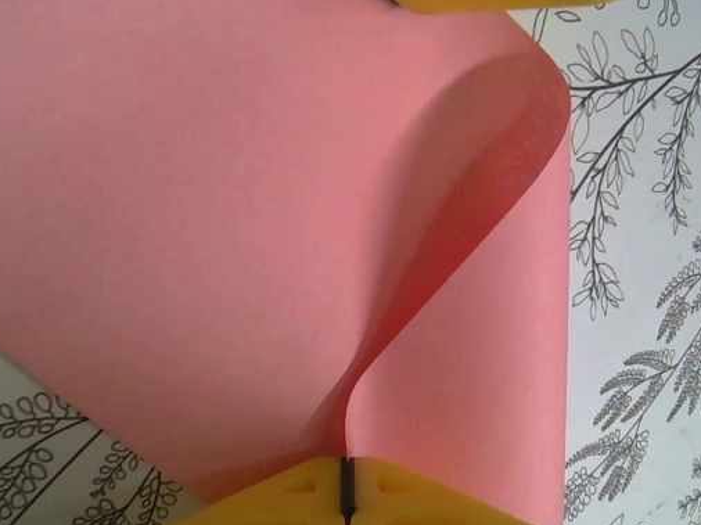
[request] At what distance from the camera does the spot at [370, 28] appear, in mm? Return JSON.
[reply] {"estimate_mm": 91}
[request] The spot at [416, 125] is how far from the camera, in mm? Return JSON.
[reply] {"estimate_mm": 96}
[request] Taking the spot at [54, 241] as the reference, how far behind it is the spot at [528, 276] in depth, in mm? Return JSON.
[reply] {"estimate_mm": 34}
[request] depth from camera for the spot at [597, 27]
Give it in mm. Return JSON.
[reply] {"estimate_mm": 115}
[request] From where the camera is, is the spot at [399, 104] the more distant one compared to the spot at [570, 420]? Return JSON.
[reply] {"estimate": false}
